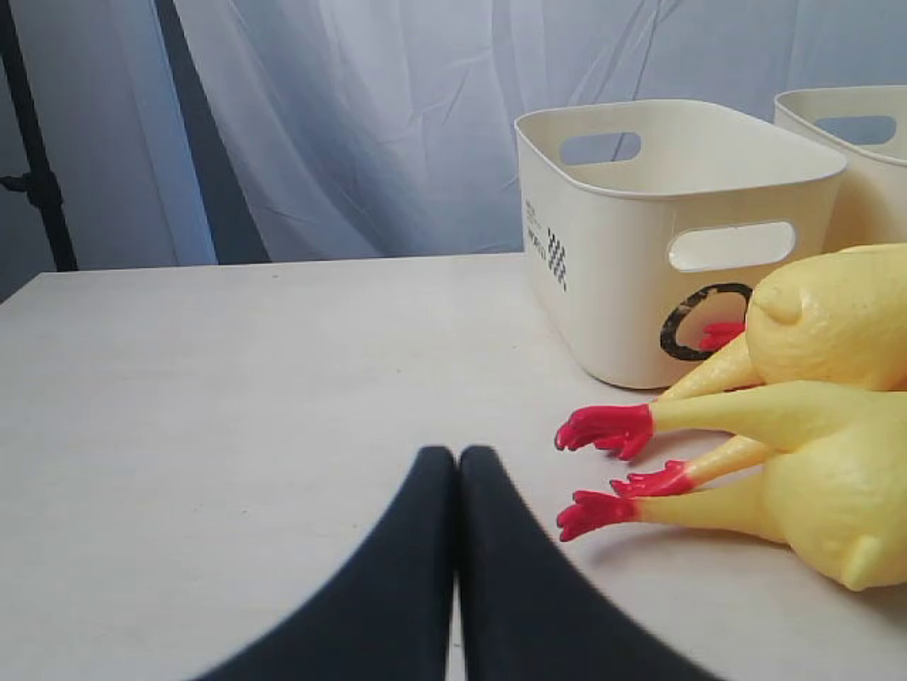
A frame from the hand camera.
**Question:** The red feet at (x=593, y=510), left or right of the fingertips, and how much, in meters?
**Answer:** Right by 0.066 m

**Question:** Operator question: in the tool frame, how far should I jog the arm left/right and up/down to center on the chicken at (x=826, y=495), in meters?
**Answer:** Right by 0.153 m / down by 0.103 m

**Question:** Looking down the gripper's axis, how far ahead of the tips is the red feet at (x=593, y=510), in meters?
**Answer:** ~0.180 m

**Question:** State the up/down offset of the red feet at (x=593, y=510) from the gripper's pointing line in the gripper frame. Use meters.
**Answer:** Down by 0.136 m

